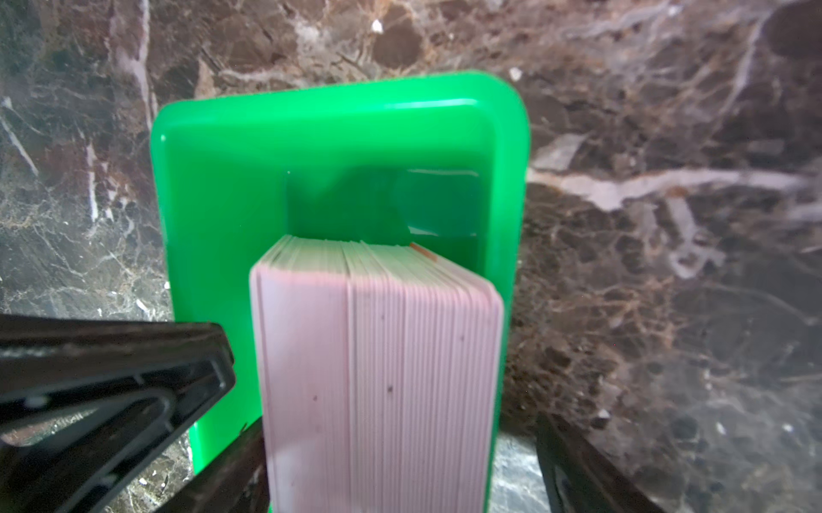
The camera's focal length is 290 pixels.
Is the green tray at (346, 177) on the gripper's right or left side? Answer: left
How far is the green tray in front of your fingers, counting only the gripper's forward direction, in mm? Leave out the unit. Answer: 43
As the gripper's camera sees it, which way, up or down, to aim at the green tray? Answer: up
